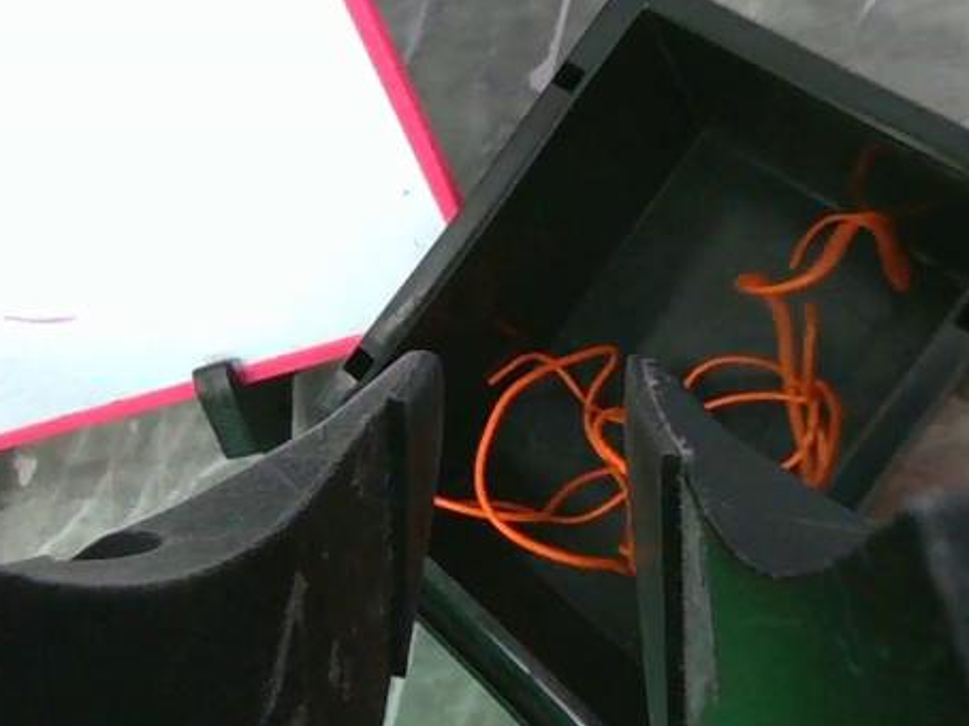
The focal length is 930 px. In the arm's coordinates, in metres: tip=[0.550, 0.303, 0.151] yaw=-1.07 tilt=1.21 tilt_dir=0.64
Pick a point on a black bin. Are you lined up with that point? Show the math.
Black bin: pixel (699, 135)
Going straight down, the gripper lands at: (703, 465)
Gap right in the picture ≈ 0.004 m
Gap up in the picture ≈ 0.101 m
Picture right, in the arm's axes = (cos(yaw), sin(yaw)) = (cos(-1.07), sin(-1.07)) = (0.480, -0.877)
Picture up, in the arm's axes = (-sin(yaw), cos(yaw)) = (0.877, 0.480)
Move = gap right × picture right + gap up × picture up = 0.004 × (0.480, -0.877) + 0.101 × (0.877, 0.480) = (0.090, 0.045) m
New position = tip + move = (0.550, 0.303) + (0.090, 0.045) = (0.640, 0.348) m
Distance to move = √(0.090² + 0.045²) = 0.101 m
Lined up (within 0.02 m)? 0.101 ≥ 0.02, so no
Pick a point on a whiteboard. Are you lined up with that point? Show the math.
Whiteboard: pixel (43, 167)
Going straight down, the gripper lands at: (703, 465)
Gap right in the picture ≈ -0.177 m
Gap up in the picture ≈ 0.083 m
Picture right, in the arm's axes = (cos(yaw), sin(yaw)) = (cos(-1.07), sin(-1.07)) = (0.480, -0.877)
Picture up, in the arm's axes = (-sin(yaw), cos(yaw)) = (0.877, 0.480)
Move = gap right × picture right + gap up × picture up = -0.177 × (0.480, -0.877) + 0.083 × (0.877, 0.480) = (-0.012, 0.195) m
New position = tip + move = (0.550, 0.303) + (-0.012, 0.195) = (0.538, 0.498) m
Distance to move = √((-0.012)² + 0.195²) = 0.195 m
Lined up (within 0.02 m)? 0.195 ≥ 0.02, so no
